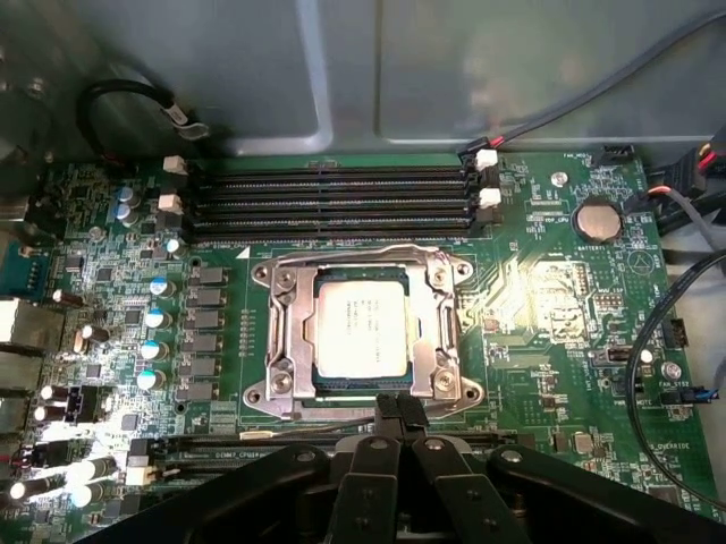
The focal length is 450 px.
The coin battery — depth? No need to be exact. 213 mm
Roughly how far is the green motherboard at (545, 295) from the coin battery at (597, 221) in the actual scene? No need to be exact. 45 mm
Tell me how wide the coin battery is. No need to be exact. 23 mm
How much distance separates the camera from the cpu? No need to be exact. 197 mm
What's the depth to the green motherboard? No need to be exact. 208 mm
